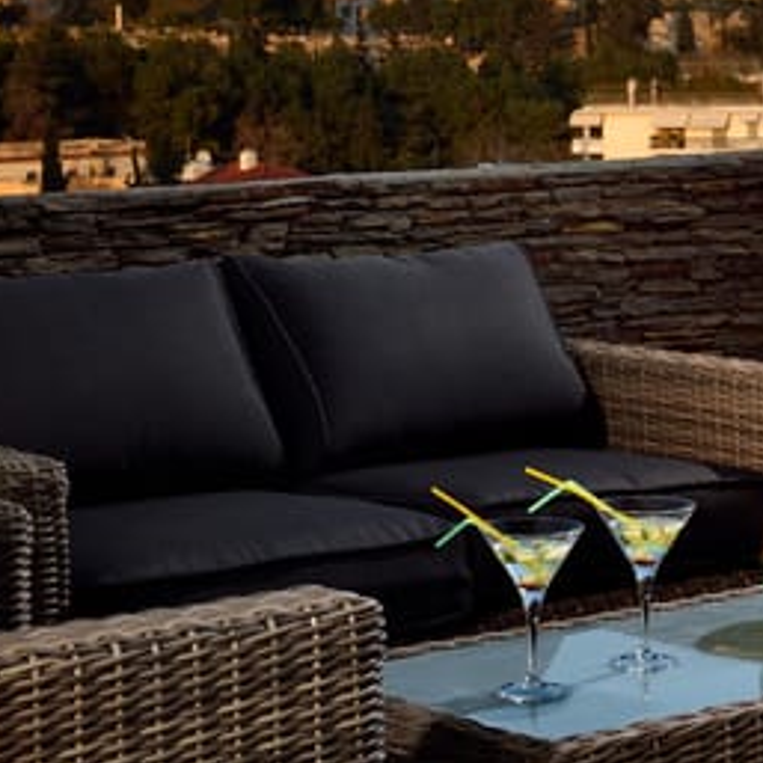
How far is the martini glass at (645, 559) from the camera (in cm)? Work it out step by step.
Endpoints: (647, 501), (647, 673)
Physical span ≈ 18.9 cm
Apparent span = 673 - 501 = 172 px
Focal length ≈ 2570 px
Depth = focal length * physical span / apparent span = 2570 * 18.9 / 172 = 282.4 cm
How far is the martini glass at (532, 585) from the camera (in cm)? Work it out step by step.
Endpoints: (534, 521), (529, 705)
Physical span ≈ 19.1 cm
Apparent span = sqrt((534 - 529)^2 + (705 - 521)^2) = 184 px
Depth = focal length * physical span / apparent span = 2570 * 19.1 / 184 = 266.8 cm
